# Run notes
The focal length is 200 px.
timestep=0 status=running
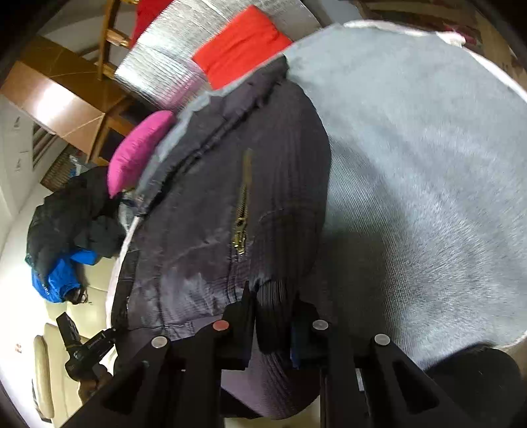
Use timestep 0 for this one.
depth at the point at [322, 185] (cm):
14.1
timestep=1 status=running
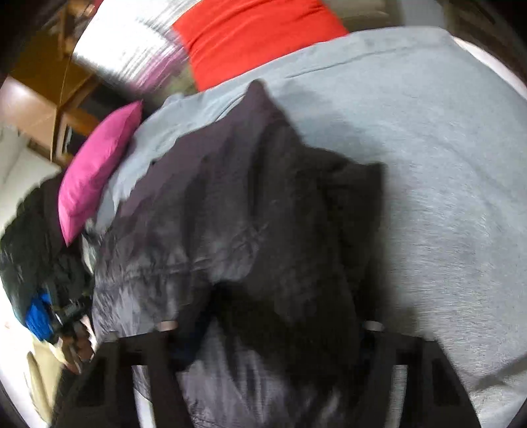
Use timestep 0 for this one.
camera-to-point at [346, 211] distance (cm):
13.6
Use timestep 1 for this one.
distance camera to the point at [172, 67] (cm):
49.6
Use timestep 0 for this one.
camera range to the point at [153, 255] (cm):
27.6
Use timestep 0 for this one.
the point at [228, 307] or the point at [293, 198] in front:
point at [228, 307]
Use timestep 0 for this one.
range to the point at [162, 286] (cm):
21.5
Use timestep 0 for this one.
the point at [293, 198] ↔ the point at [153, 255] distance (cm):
24.9
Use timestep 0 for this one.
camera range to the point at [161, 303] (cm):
21.1
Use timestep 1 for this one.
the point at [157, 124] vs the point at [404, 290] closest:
point at [404, 290]
